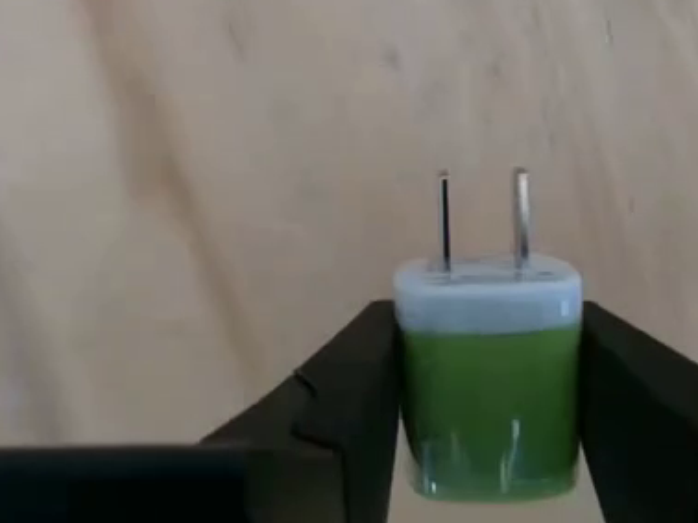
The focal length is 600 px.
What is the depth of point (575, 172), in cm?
13.5
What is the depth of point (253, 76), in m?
0.133
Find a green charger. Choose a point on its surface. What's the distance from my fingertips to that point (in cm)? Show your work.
Where the fingertips would meet: at (481, 324), depth ≈ 10.9 cm
Green charger: at (488, 377), depth ≈ 8.5 cm
Ahead = object depth - fingertip depth = 8.5 - 10.9 = -2.4 cm
Right of the fingertips ≈ -0.1 cm
Down from the fingertips ≈ 0.4 cm
Straight-line distance = √(ahead² + right² + down²) = √((-2.4)² + (-0.1)² + 0.4²) = 2.4 cm
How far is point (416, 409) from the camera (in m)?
0.088
